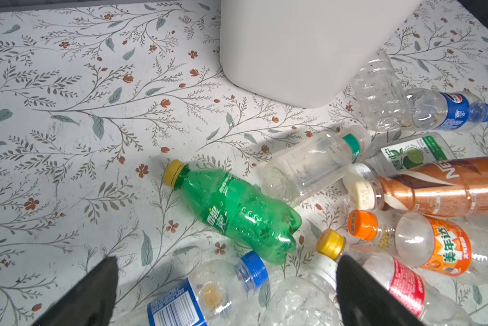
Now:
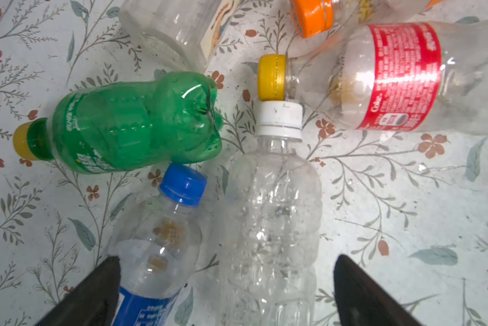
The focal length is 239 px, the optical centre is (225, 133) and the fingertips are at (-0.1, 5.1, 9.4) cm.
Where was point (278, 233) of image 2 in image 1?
out of view
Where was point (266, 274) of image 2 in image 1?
out of view
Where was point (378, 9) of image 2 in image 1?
[390, 246]
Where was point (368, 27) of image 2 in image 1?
[391, 256]
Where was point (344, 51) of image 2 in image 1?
[369, 257]
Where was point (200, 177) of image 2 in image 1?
[266, 273]
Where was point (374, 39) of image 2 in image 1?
[394, 266]
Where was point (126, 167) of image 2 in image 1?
[229, 233]
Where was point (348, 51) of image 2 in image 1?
[372, 259]
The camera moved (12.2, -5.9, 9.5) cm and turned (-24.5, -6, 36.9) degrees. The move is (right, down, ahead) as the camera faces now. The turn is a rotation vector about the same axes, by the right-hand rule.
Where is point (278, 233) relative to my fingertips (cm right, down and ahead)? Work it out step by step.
Same point in image 1: out of view, so can't triangulate
Estimated depth ≈ 14.6 cm
Right of the camera ≈ 3.2 cm
Down from the camera ≈ 5.7 cm
Offset = (right, down, depth) - fingertips = (3.2, 5.7, 14.6) - (-0.1, 5.1, 9.4) = (3.3, 0.6, 5.2) cm
Between the fingers? no
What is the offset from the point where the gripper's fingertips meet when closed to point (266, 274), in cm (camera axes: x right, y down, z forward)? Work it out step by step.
Same point in image 1: out of view, so can't triangulate
Estimated depth ≈ 14.4 cm
Right of the camera ≈ 2.5 cm
Down from the camera ≈ 7.9 cm
Offset = (right, down, depth) - fingertips = (2.5, 7.9, 14.4) - (-0.1, 5.1, 9.4) = (2.6, 2.8, 5.0) cm
Between the fingers? no
